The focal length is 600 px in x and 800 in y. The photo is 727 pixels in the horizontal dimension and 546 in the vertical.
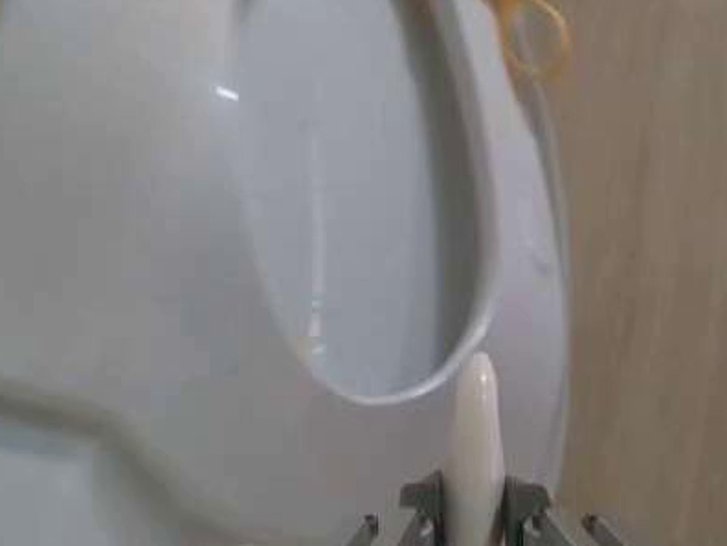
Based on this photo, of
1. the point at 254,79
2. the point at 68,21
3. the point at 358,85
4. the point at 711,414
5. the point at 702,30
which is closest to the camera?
the point at 68,21

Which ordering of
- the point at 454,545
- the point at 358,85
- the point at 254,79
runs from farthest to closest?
the point at 358,85
the point at 254,79
the point at 454,545

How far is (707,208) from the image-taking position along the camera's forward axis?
694mm

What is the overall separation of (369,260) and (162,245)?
184 mm

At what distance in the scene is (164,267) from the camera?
27.7cm

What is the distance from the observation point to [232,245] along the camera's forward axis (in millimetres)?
290

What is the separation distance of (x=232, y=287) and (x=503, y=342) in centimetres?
19.2

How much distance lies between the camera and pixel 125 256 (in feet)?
0.88

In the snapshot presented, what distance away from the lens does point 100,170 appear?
26.2 centimetres

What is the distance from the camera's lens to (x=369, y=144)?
45.2 centimetres

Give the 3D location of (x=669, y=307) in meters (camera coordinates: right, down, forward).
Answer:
(0.382, 0.032, 0.696)

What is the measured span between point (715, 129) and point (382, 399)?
612 millimetres

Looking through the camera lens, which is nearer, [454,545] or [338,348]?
[454,545]

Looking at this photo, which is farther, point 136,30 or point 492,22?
point 492,22

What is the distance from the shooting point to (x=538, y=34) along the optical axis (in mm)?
535

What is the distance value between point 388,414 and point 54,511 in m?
0.17

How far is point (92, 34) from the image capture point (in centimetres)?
26.2

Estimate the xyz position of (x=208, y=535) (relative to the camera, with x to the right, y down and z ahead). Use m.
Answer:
(-0.079, 0.103, 0.318)

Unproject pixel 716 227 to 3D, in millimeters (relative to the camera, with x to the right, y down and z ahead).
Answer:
(434, -44, 678)

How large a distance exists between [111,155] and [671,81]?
771 millimetres

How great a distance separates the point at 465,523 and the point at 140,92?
0.19 m

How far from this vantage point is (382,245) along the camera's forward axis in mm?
445
